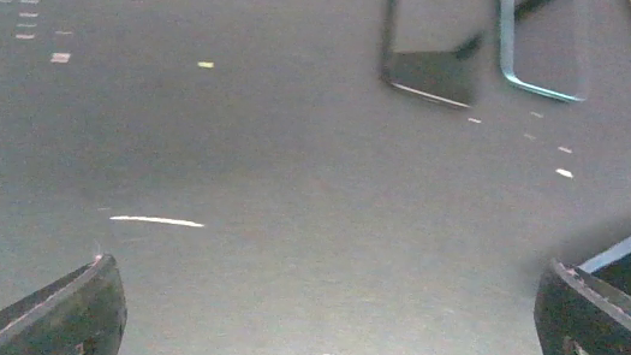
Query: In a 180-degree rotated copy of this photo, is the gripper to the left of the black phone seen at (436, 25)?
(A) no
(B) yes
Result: (A) no
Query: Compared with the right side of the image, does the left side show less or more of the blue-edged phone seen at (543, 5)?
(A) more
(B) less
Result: (B) less
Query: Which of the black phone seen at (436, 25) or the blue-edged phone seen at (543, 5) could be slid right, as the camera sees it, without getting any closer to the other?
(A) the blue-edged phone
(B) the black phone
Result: (A) the blue-edged phone
